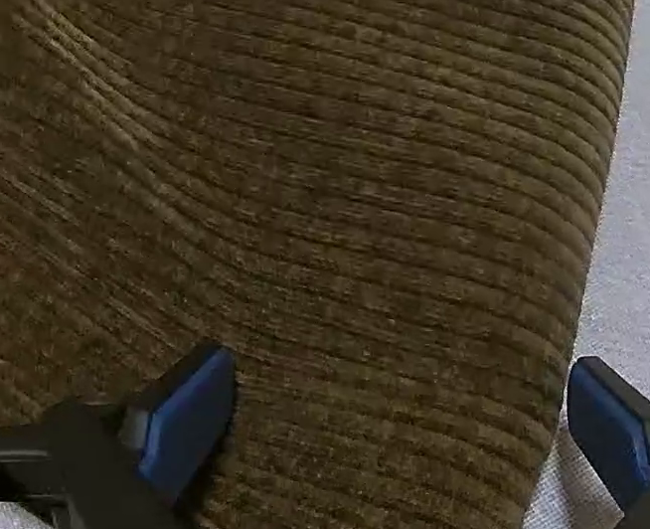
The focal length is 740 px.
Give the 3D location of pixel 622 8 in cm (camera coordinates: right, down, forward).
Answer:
(9.0, -7.7, 20.4)

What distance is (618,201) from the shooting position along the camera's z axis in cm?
21.7

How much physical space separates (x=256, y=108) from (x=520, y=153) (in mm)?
71

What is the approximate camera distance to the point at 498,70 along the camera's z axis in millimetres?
195

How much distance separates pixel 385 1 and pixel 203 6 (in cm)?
5.4

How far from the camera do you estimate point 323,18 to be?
0.204 m

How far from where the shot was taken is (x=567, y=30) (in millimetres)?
198

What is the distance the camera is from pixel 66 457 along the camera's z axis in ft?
0.285

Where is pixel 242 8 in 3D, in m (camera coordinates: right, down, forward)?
(-0.025, -0.074, 0.207)

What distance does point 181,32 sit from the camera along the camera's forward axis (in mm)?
207

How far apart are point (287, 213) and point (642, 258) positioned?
0.106 metres

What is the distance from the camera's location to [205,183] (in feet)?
0.633

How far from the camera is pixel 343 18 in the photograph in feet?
0.665

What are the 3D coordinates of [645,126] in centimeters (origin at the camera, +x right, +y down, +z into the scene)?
(10.6, -4.5, 22.9)

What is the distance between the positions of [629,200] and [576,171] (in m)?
0.041

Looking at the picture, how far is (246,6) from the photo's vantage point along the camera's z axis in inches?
8.14
